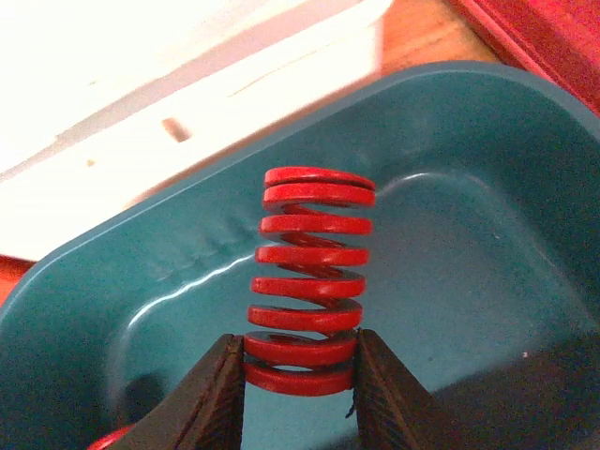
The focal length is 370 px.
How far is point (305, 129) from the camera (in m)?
0.142
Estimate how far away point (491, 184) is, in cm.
17.1
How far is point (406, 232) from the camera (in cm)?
18.0
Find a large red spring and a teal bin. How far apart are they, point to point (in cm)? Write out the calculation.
Large red spring: pixel (322, 361), depth ~ 7.9 cm
Teal bin: pixel (480, 154), depth ~ 16.5 cm
Offset in the image plane ~ 9.9 cm
Depth offset = 16.5 - 7.9 = 8.6 cm
Distance = sqrt(offset in the image plane**2 + depth offset**2) = sqrt(9.9**2 + 8.6**2) = 13.1 cm
